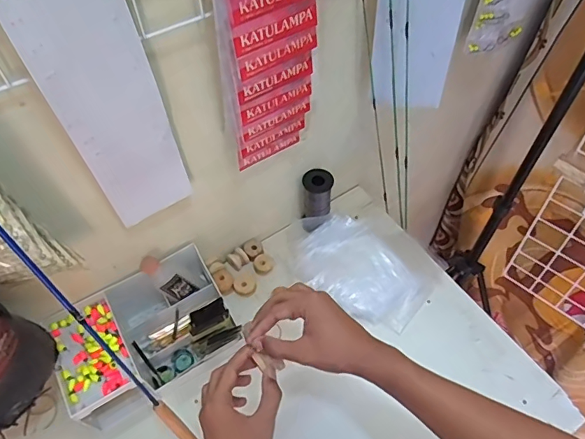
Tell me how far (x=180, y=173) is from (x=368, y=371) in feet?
1.020

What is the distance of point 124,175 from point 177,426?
0.924 ft

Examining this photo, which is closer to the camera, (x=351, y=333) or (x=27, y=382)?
(x=351, y=333)

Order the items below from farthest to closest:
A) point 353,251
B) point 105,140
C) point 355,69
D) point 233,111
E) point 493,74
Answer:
point 493,74 > point 353,251 > point 355,69 > point 233,111 > point 105,140

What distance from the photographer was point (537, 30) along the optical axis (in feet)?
2.550

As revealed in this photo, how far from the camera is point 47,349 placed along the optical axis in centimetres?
56.0

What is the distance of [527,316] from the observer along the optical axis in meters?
1.141

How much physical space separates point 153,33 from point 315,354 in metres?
0.338

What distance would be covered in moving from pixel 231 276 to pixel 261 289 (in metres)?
0.052

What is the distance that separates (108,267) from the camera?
2.052 feet

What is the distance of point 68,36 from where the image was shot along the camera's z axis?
0.360 metres

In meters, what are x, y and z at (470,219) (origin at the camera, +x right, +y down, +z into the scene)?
(0.420, 0.001, 1.086)

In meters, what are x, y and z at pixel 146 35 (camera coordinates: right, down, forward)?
(-0.132, -0.166, 0.415)

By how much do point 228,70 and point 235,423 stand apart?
35.0 centimetres

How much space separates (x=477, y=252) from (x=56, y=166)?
2.841 ft

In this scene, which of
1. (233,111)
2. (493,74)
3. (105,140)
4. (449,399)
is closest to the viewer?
(449,399)

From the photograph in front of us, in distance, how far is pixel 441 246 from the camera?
1293 millimetres

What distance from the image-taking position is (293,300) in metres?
0.476

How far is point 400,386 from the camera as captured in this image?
42.9cm

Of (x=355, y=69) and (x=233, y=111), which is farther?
(x=355, y=69)

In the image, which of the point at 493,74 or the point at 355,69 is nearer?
the point at 355,69

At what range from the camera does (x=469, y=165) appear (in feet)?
3.474

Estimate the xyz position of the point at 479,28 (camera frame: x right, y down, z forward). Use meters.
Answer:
(0.275, -0.281, 0.676)
